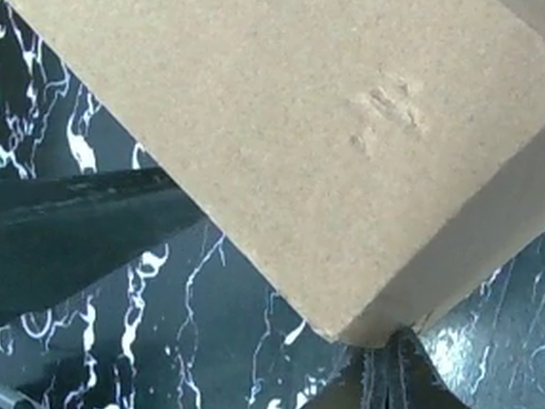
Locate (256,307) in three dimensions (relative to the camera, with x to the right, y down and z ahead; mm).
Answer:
(-8, 55, 400)

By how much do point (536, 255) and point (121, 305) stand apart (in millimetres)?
255

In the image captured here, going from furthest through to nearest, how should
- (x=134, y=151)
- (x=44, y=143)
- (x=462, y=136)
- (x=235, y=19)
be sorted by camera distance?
(x=44, y=143), (x=134, y=151), (x=235, y=19), (x=462, y=136)

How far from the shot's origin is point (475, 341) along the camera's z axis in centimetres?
32.8

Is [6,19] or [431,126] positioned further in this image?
[6,19]

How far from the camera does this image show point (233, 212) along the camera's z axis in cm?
12.4

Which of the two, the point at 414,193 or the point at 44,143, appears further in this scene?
the point at 44,143

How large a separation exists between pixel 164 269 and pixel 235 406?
0.09 meters

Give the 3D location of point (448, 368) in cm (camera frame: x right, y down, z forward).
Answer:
(8.2, 7.6, 33.7)

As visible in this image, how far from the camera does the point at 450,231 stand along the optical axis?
113 mm

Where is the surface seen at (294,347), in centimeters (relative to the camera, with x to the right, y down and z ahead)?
(1.2, 7.4, 38.8)

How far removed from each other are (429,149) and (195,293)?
327mm

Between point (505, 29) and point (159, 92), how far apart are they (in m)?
0.06

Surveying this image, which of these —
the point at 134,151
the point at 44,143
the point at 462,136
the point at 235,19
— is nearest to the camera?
the point at 462,136

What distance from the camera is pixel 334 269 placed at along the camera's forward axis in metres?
0.12

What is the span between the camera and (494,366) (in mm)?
324

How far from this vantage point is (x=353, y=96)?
0.383 ft

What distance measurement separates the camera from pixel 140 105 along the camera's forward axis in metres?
0.14

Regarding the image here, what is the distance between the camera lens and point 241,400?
41.2 cm

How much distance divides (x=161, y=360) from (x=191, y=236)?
0.08 metres

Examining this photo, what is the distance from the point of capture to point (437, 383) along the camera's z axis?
0.351 feet
